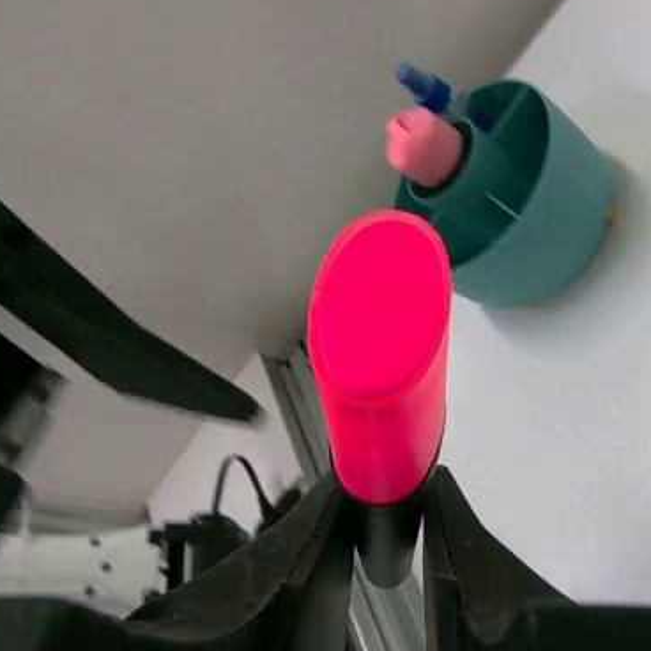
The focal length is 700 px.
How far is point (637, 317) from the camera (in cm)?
46.5
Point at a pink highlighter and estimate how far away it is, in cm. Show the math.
Position in the image: (425, 144)
Edge pixels: (388, 124), (455, 169)
Size in pixels = √((455 - 388)² + (169 - 124)²) = 81 px
True size ≈ 5.3 cm
Depth = focal length · true size / size in pixels = 700 · 5.3 / 81 = 45.8 cm
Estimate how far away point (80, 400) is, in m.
0.76
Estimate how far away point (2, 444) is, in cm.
22.1
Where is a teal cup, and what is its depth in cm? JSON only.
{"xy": [519, 218], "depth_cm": 43.3}
